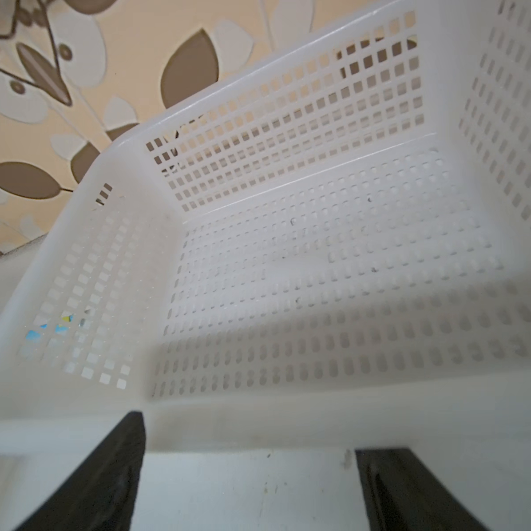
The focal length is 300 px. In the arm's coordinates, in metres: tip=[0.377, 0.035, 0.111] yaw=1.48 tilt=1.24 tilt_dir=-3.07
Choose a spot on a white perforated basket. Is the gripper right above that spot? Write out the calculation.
White perforated basket: at (359, 256)
Spot straight below the gripper: (256, 432)
Gap right in the image ≈ 0.051 m
Gap up in the image ≈ 0.125 m
Image right, in the arm's axes = (cos(yaw), sin(yaw)) = (cos(1.48), sin(1.48)) = (0.091, 0.996)
Image up, in the arm's axes = (-sin(yaw), cos(yaw)) = (-0.996, 0.091)
Move = gap right × image right + gap up × image up = 0.051 × (0.091, 0.996) + 0.125 × (-0.996, 0.091) = (-0.120, 0.062) m
New position = tip + move = (0.377, 0.035) + (-0.120, 0.062) = (0.257, 0.097) m
Distance to move = √((-0.120)² + 0.062²) = 0.135 m
Lined up (within 0.02 m)? 0.135 ≥ 0.02, so no
